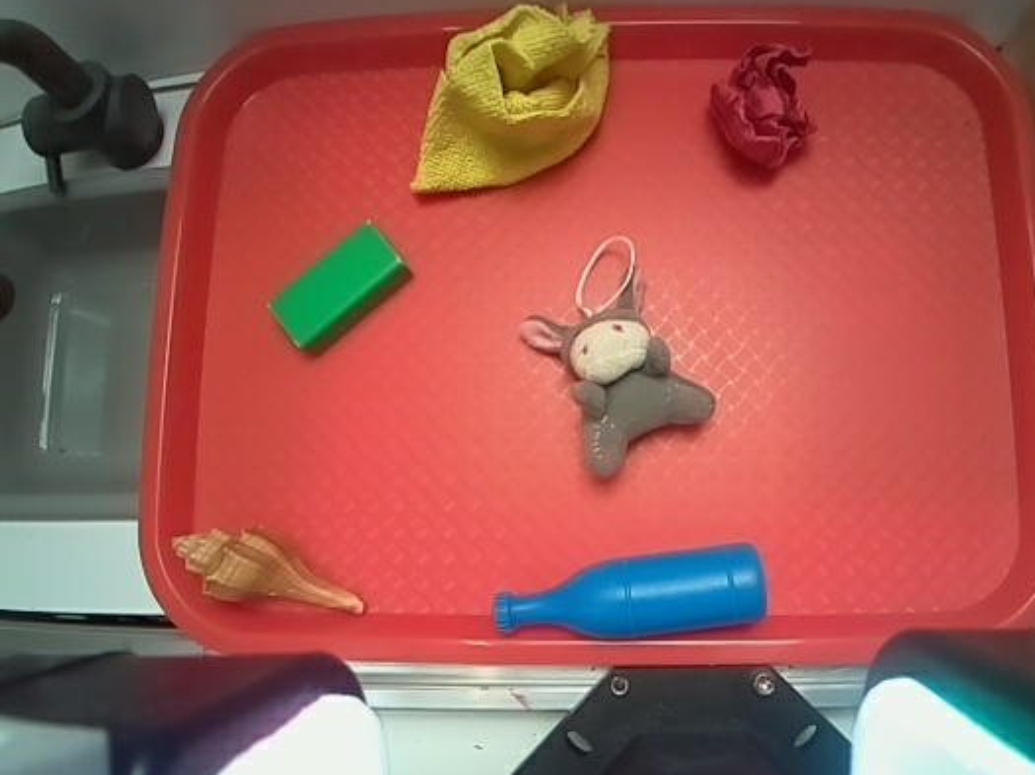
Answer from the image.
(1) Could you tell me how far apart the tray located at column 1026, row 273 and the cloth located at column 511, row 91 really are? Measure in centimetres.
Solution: 24.9 centimeters.
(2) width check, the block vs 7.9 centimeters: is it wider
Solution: No.
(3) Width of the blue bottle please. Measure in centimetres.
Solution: 3.2 centimeters.
